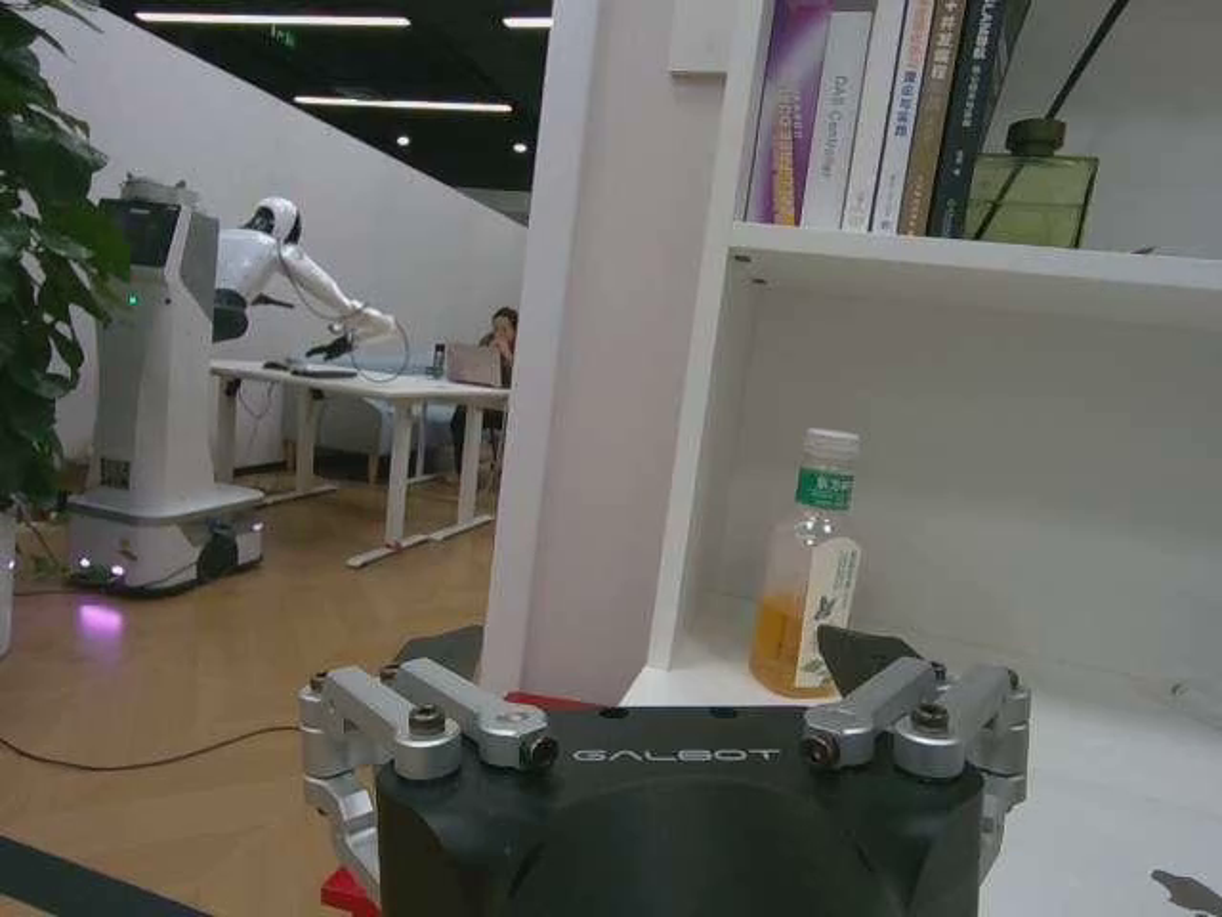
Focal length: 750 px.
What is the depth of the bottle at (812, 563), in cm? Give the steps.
True size ~ 6.5 cm
Edges: (769, 555), (855, 571)
Size in pixels = sqrt((855 - 769)**2 + (571 - 555)**2) = 87 px
Depth = focal length * true size / size in pixels = 750 * 6.5 / 87 = 56.0 cm
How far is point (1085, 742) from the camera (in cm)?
55.7
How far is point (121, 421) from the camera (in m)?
2.429
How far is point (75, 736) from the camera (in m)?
1.687
